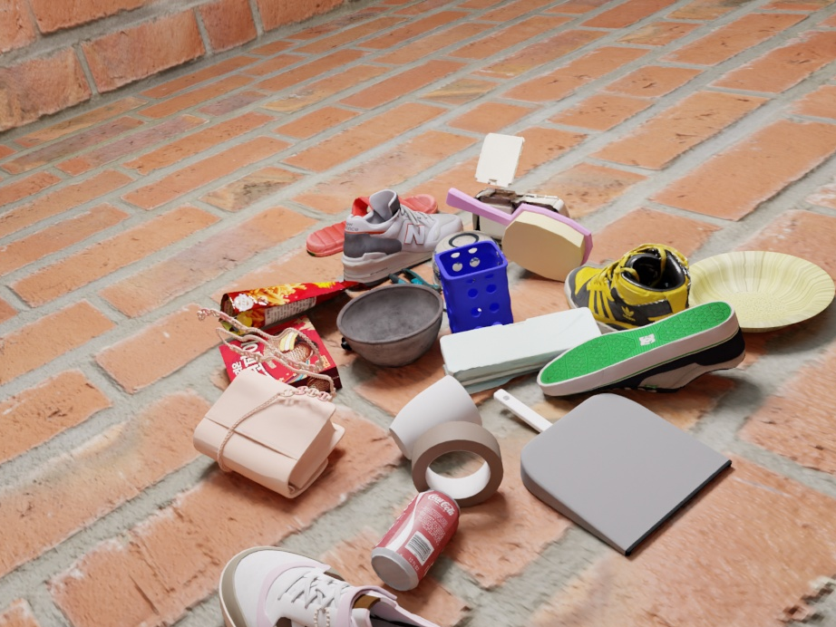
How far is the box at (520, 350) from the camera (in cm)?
104.7
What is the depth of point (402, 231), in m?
1.29
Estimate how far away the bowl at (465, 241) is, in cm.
127.0
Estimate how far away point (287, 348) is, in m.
1.12
